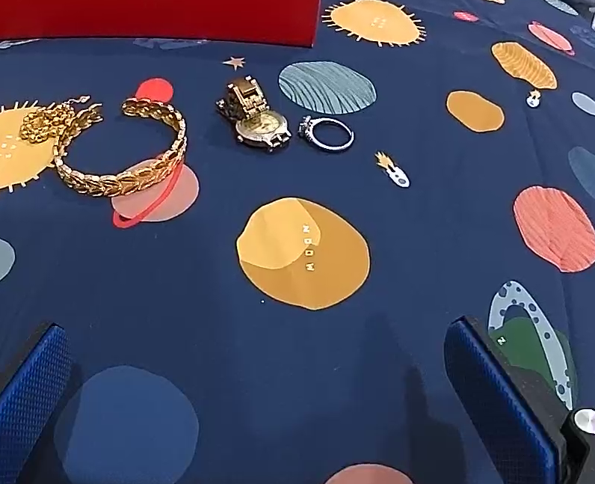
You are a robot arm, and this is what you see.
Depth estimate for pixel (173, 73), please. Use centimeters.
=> 22.3 cm.
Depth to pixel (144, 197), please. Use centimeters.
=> 17.2 cm.
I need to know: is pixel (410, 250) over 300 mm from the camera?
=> No.
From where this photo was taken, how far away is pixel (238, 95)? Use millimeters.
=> 189 mm.
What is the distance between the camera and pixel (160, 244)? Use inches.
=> 6.3 in.
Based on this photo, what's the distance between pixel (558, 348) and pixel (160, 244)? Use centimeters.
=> 14.9 cm.
